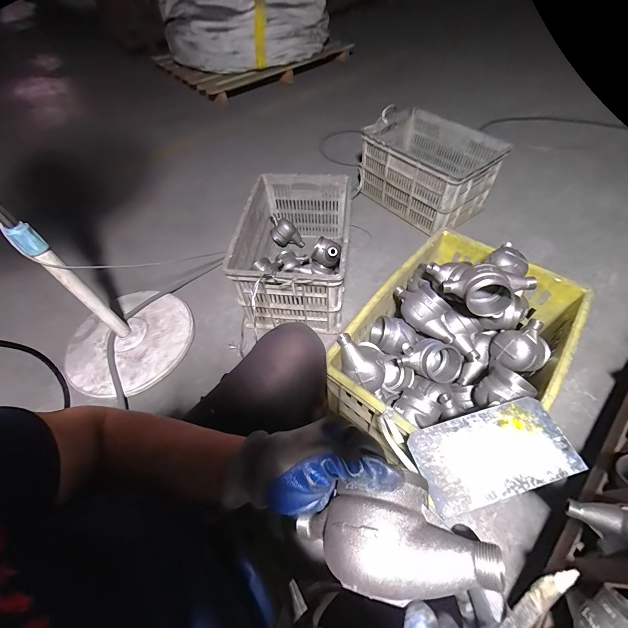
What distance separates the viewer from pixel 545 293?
715mm

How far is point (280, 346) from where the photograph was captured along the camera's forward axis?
449 millimetres

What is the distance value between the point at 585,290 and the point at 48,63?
2.10 meters

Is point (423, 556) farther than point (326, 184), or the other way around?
point (326, 184)

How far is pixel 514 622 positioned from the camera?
18.9 centimetres

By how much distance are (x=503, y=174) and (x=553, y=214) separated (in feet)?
0.88

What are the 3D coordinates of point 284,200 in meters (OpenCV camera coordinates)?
(-0.107, -0.414, 1.126)

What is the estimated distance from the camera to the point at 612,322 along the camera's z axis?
956 millimetres

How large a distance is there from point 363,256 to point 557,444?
0.83 metres

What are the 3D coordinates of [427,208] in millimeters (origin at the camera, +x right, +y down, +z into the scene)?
(427, -396, 1160)

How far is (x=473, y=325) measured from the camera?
663 mm

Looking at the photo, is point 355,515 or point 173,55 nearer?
point 355,515

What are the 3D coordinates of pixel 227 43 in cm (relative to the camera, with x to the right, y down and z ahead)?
(-43.2, -135.1, 154.8)

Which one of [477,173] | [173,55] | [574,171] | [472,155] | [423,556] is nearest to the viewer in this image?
[423,556]

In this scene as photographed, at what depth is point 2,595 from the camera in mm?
142

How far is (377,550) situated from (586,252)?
1.37 metres

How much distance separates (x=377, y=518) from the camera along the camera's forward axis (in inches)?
8.88

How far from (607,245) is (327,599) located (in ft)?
4.69

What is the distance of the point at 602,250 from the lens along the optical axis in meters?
1.13

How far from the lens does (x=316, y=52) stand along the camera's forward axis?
2023mm

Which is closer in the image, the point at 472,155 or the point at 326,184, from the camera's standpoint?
the point at 326,184

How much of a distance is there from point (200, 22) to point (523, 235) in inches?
60.03

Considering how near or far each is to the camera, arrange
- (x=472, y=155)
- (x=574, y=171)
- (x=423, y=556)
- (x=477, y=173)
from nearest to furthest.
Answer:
1. (x=423, y=556)
2. (x=477, y=173)
3. (x=472, y=155)
4. (x=574, y=171)
